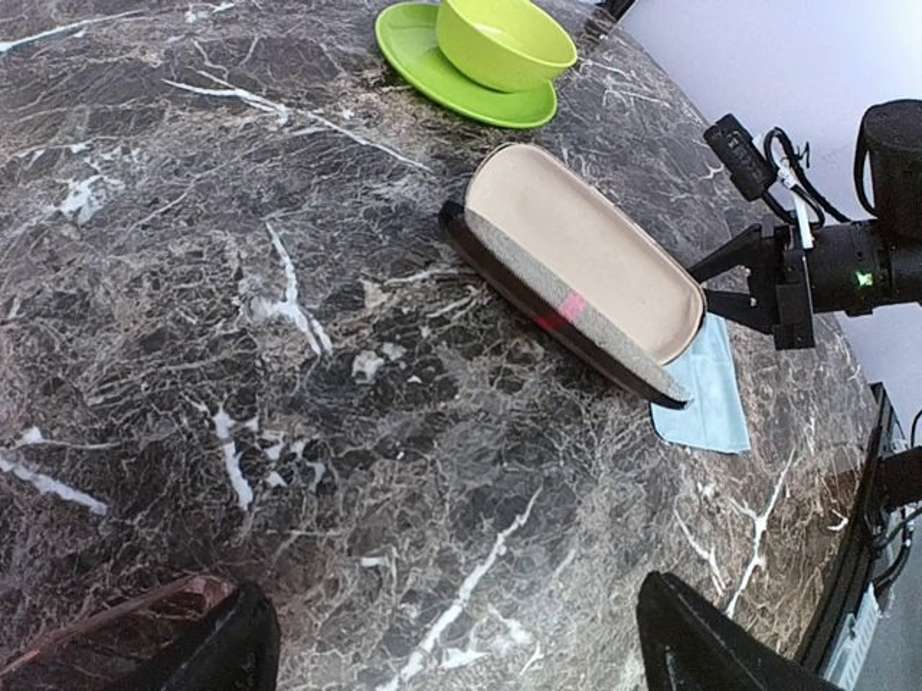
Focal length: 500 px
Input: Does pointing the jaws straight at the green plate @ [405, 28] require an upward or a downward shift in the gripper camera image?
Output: up
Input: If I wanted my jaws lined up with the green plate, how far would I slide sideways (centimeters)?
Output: 3.6 centimeters left
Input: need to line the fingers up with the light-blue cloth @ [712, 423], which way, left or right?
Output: right
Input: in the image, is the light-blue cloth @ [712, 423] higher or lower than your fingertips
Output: higher
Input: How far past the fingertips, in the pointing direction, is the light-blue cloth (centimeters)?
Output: 19.2 centimeters
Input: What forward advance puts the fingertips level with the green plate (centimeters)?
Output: 32.1 centimeters
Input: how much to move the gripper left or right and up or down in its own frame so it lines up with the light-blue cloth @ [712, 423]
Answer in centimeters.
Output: 17.5 centimeters right, 8.2 centimeters down
